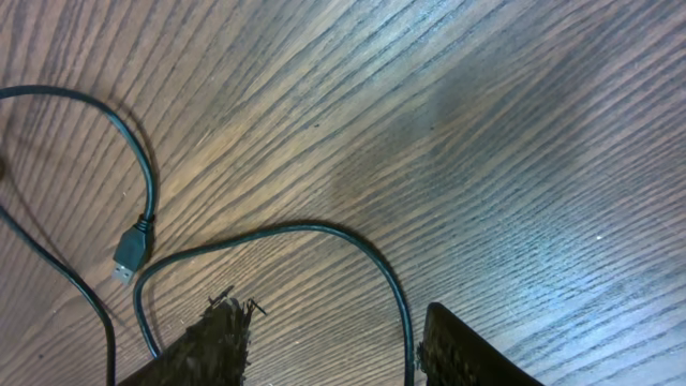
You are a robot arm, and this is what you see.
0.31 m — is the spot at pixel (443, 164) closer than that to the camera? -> yes
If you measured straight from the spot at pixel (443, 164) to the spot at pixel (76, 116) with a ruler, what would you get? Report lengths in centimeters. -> 20.1 cm
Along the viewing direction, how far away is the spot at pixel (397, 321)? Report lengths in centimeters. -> 17.7 cm
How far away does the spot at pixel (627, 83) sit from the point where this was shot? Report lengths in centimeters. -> 12.1 cm
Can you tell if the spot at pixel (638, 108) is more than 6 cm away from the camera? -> yes
